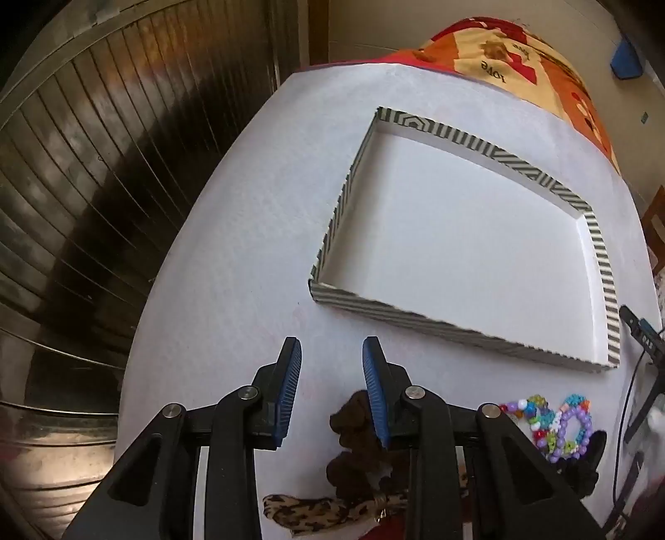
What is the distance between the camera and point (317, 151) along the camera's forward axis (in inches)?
10.00

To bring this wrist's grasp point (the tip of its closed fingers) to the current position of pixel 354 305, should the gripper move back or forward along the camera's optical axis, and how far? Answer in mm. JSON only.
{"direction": "forward", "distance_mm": 38}

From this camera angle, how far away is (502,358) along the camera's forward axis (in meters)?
0.171

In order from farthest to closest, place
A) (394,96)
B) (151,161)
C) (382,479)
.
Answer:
(394,96), (151,161), (382,479)

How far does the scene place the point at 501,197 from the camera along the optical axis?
9.41 inches

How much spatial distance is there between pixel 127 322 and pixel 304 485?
0.294 metres

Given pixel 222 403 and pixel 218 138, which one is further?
pixel 218 138

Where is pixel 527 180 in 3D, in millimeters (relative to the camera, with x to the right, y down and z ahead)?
(250, -126, 240)

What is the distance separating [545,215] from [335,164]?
270mm

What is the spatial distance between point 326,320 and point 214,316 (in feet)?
0.288

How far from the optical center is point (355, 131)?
0.270 meters

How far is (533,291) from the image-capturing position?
0.639 feet

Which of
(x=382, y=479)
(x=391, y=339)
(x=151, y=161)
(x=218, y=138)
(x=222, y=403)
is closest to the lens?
(x=222, y=403)

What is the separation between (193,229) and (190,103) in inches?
8.54

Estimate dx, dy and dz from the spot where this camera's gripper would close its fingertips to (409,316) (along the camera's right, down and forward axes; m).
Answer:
(0.048, -0.011, 0.024)

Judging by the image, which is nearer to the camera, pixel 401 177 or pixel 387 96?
pixel 401 177

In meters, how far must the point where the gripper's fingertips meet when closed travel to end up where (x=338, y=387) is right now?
0.053

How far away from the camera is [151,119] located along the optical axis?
0.675 feet

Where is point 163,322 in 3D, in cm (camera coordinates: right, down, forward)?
(-14.2, 3.6, 17.9)

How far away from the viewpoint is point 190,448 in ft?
0.197

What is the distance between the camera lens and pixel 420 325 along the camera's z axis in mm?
162

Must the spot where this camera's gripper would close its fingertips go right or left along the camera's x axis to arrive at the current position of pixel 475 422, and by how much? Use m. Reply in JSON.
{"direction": "right", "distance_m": 0.047}

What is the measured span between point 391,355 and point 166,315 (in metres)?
0.184

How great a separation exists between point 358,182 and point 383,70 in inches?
9.05

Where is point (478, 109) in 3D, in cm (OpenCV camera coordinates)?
(21.1, -24.4, 26.5)

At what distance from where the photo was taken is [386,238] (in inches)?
8.33
